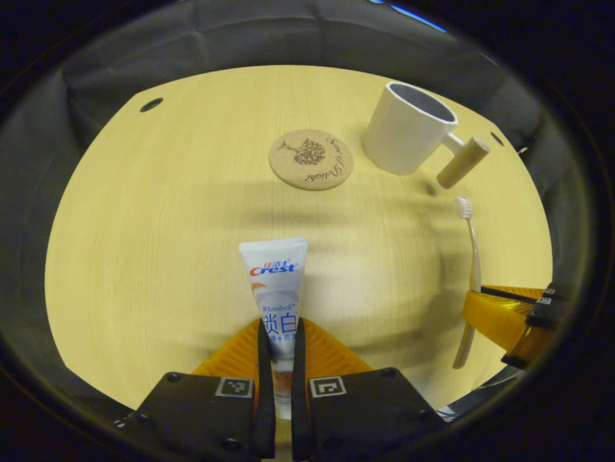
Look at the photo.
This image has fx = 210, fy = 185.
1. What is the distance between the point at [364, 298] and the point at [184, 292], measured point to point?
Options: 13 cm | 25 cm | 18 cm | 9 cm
18 cm
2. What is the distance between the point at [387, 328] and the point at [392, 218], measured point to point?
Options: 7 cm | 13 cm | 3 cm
13 cm
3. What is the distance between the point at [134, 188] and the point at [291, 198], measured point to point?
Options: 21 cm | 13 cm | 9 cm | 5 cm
21 cm
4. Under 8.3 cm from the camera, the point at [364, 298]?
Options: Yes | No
No
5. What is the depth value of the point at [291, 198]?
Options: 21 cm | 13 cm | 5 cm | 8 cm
21 cm
